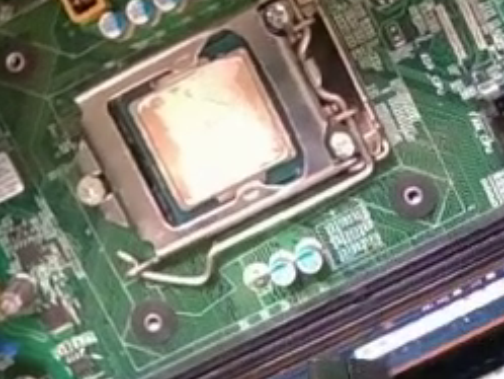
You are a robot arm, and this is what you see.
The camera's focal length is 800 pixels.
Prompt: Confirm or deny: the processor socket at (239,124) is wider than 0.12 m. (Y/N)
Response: N.

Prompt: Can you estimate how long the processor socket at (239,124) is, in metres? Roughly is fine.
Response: 0.07 m.

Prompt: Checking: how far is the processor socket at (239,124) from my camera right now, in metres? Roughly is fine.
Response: 0.20 m.

